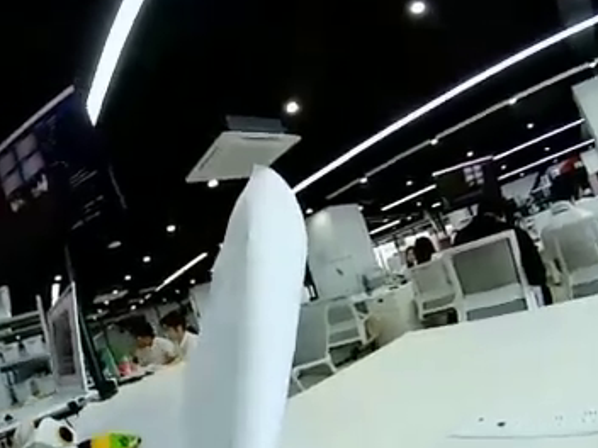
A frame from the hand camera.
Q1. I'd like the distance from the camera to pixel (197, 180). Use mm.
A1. Approximately 3776 millimeters.

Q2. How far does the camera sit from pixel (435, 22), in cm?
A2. The depth is 307.7 centimeters.

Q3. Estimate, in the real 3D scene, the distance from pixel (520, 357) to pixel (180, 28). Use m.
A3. I'd say 2.789 meters.

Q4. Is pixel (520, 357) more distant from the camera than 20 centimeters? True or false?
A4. True.

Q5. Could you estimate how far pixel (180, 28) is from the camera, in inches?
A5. 91.6 inches or so.

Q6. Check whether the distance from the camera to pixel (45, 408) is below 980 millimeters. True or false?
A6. True.

